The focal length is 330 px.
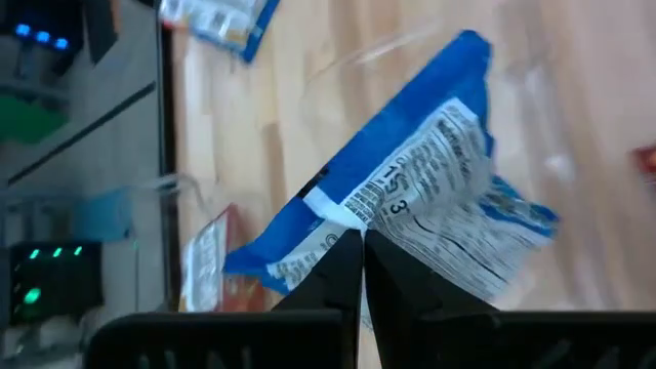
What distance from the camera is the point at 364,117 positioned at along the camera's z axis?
1.187 ft

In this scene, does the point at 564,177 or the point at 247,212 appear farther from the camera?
the point at 247,212

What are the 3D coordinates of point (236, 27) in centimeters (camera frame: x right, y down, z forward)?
(-12.9, -21.9, 45.0)

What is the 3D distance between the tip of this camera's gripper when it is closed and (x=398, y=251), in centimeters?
2.4

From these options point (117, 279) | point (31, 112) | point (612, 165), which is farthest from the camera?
point (31, 112)

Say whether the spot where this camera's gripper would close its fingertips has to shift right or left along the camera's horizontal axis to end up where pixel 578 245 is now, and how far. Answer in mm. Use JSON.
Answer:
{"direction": "right", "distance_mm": 180}

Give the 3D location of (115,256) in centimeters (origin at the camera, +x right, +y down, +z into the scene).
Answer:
(-135.0, 43.2, 205.8)

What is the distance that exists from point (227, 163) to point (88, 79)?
2819 mm

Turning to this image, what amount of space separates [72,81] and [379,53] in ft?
10.639

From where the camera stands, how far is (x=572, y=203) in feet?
0.844

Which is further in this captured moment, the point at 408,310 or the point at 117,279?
the point at 117,279

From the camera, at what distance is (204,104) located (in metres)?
0.496

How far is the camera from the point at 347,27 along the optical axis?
38.0cm

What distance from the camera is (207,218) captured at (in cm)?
46.3

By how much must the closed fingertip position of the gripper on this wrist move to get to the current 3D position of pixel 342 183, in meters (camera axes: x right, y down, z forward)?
(-0.006, -0.020, 0.014)

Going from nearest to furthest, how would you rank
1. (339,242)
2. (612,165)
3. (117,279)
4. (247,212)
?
(339,242) → (612,165) → (247,212) → (117,279)

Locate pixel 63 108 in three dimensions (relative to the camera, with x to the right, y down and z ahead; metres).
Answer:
(-2.199, -0.653, 2.693)

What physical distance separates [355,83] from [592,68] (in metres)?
0.213

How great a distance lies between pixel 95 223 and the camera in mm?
2197

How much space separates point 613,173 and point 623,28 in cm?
11.4

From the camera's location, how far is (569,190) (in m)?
0.260

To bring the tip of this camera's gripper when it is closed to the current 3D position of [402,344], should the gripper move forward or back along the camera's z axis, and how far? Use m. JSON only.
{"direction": "back", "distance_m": 0.042}

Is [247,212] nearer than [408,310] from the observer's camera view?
No

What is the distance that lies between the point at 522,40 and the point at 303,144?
24.1 cm

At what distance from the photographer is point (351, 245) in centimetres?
9.1

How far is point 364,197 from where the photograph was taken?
0.403 feet

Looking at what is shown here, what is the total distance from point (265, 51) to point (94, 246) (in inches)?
92.50
